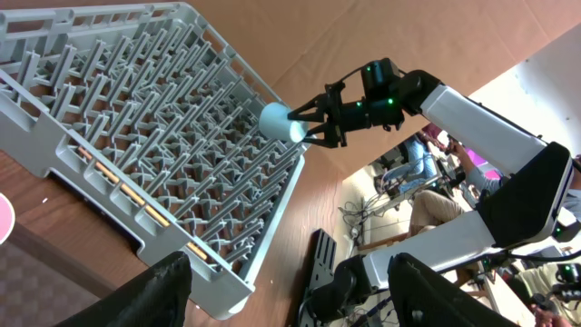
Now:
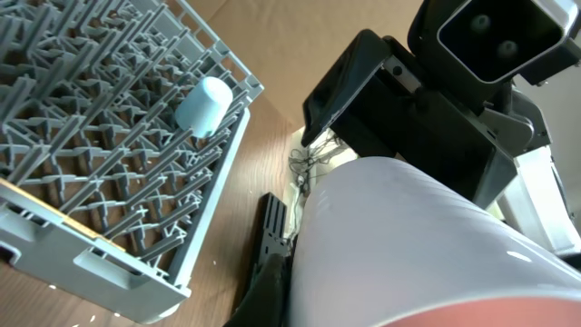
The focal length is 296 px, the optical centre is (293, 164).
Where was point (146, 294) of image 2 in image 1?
[222, 288]
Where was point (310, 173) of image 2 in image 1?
[364, 226]
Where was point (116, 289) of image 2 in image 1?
[202, 280]
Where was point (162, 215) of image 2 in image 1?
[232, 235]
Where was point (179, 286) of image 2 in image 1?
[247, 282]
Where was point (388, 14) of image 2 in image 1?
hidden
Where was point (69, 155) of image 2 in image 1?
[173, 184]
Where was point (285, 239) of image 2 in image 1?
[334, 270]
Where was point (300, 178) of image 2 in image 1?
[354, 230]
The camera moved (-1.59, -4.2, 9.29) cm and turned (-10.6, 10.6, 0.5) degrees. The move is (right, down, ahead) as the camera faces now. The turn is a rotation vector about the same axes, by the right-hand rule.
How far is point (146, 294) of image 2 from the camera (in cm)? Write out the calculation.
Same point in image 1: (222, 288)
Lens distortion: small
With the camera's turn undone = (222, 288) rotated by (10.6, -10.6, -0.5) degrees = (168, 234)
Disparity in y = 234 - 294 = -60 px
Pixels from centre = 234 - 164 = 70 px
Depth = (focal length * move down - pixels from centre * move ahead) / disparity = (296 * (-4.2) - 70 * 9.29) / (-60) = (-1243.2 - 650.3) / (-60) = -1893.5 / (-60) = 31.6 cm
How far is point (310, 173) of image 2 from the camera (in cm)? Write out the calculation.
Same point in image 1: (364, 226)
Lens distortion: small
With the camera's turn undone = (364, 226) rotated by (10.6, -10.6, -0.5) degrees = (307, 169)
Disparity in y = 169 - 173 = -4 px, too small to triangulate
Depth ≈ 268.3 cm
